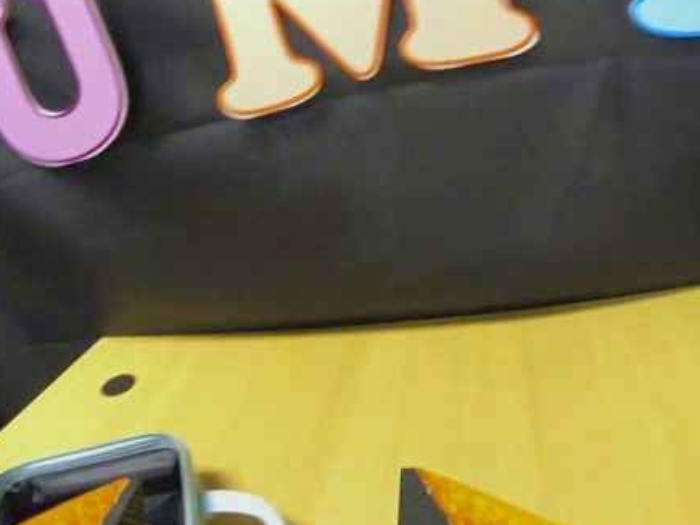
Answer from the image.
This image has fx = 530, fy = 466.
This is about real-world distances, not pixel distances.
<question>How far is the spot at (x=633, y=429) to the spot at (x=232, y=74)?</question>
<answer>About 614 mm</answer>
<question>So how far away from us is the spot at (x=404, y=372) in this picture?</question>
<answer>About 604 mm</answer>
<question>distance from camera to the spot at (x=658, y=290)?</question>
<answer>About 628 mm</answer>
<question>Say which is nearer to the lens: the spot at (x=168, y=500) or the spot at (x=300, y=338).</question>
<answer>The spot at (x=168, y=500)</answer>
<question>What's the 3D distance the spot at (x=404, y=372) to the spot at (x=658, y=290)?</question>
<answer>About 378 mm</answer>
